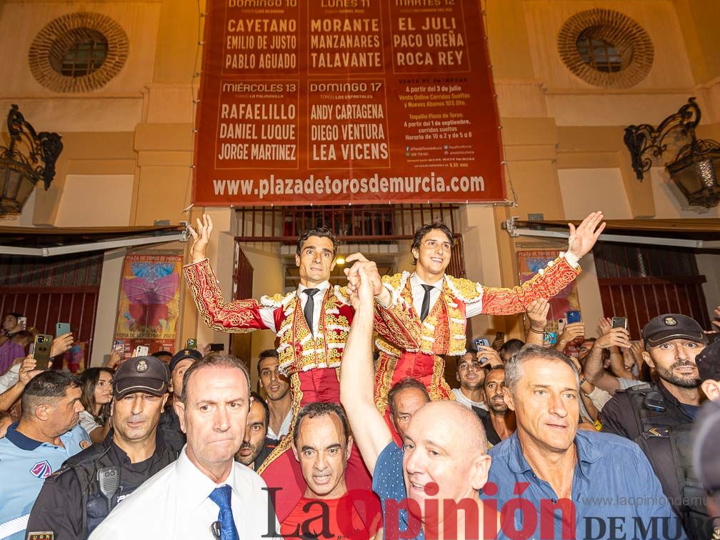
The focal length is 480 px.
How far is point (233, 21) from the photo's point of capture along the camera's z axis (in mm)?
6531

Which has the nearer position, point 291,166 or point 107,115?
point 291,166

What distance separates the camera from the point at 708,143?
268 inches

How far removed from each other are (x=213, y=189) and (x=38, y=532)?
446 centimetres

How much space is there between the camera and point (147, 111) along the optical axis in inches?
277

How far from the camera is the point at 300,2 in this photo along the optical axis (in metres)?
6.74

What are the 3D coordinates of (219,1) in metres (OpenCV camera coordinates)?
(-1.95, -3.72, 6.58)

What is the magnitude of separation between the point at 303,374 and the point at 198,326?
158 inches

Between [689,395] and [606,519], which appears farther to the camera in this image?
[689,395]

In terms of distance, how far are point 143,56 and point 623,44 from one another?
7.76 meters

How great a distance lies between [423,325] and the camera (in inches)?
116

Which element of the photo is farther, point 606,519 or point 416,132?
point 416,132

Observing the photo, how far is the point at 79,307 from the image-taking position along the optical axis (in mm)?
6906

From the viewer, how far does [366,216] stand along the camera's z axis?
9.91 meters

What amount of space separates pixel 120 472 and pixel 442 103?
5548mm

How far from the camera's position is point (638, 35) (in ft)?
26.2

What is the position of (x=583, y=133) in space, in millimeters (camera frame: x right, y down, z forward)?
(3340, -2037, 7378)

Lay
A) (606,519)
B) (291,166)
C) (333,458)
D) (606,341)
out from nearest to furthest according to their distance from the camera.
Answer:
(606,519) → (333,458) → (606,341) → (291,166)

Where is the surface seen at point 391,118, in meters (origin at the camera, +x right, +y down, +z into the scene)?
(0.40, -1.95, 6.21)

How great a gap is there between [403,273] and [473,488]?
72.7 inches

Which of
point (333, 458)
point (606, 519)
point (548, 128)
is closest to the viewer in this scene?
point (606, 519)

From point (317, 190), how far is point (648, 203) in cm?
473

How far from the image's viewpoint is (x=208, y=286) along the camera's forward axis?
3148mm
